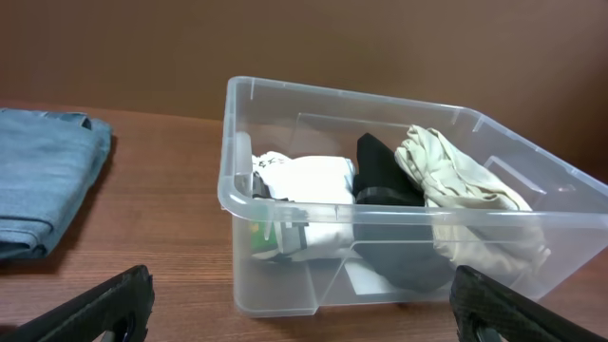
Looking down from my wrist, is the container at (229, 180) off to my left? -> Yes.
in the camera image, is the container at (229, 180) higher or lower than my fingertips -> Higher.
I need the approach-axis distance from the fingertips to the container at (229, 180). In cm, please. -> 10.3 centimeters.
